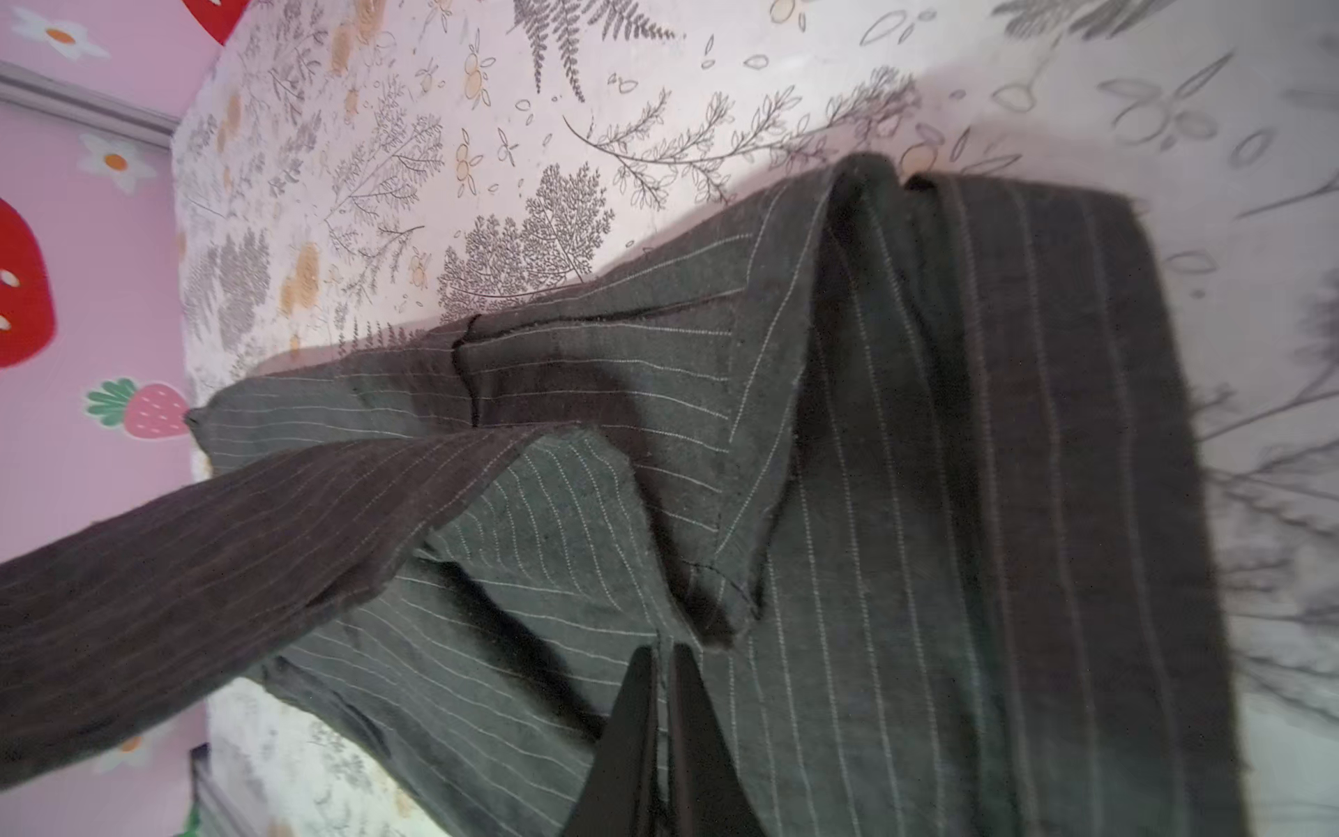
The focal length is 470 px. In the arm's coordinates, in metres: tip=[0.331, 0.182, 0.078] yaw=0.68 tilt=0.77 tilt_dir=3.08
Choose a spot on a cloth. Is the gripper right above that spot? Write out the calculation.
Cloth: at (825, 451)
Going straight down, the gripper lands at: (754, 600)
Gap right in the image ≈ 0.020 m
Gap up in the image ≈ 0.041 m
Image right, in the arm's axes = (cos(yaw), sin(yaw)) = (cos(0.68), sin(0.68)) = (0.778, 0.629)
Image up, in the arm's axes = (-sin(yaw), cos(yaw)) = (-0.629, 0.778)
Move = gap right × image right + gap up × image up = 0.020 × (0.778, 0.629) + 0.041 × (-0.629, 0.778) = (-0.010, 0.044) m
Target = tip + move = (0.331, 0.182) + (-0.010, 0.044) = (0.321, 0.226) m
Length of the move = √((-0.010)² + 0.044²) = 0.045 m
Lined up (within 0.02 m)? 0.045 ≥ 0.02, so no
